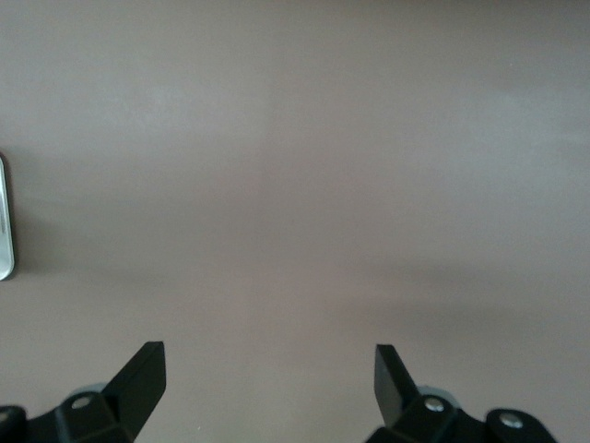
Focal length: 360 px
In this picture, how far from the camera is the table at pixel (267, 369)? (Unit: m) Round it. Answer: Close to 0.61 m.
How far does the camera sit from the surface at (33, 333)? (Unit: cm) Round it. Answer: About 60 cm from the camera.
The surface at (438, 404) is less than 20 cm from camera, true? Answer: yes
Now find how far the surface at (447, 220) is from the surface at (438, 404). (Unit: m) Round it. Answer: roughly 0.50 m
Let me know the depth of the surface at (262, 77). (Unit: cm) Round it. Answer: The camera is 54 cm from the surface at (262, 77).
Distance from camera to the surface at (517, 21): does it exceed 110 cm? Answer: no
